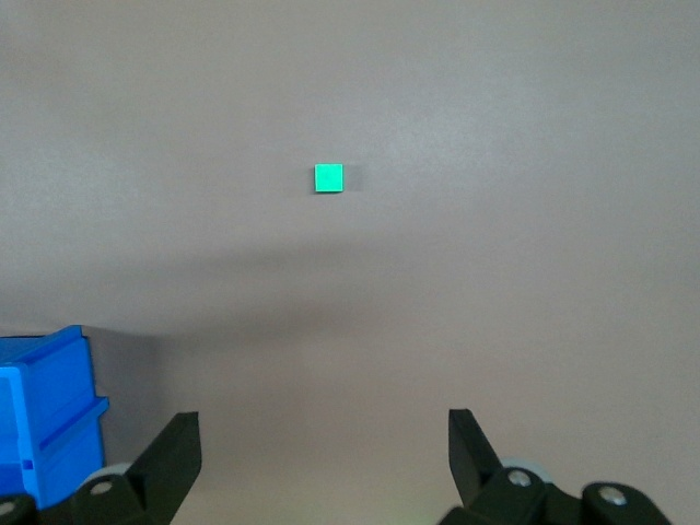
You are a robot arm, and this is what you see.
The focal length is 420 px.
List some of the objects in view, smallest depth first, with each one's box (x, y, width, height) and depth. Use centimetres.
- blue plastic bin: [0, 326, 108, 183], 54.9 cm
- green cube: [315, 164, 28, 28], 55.5 cm

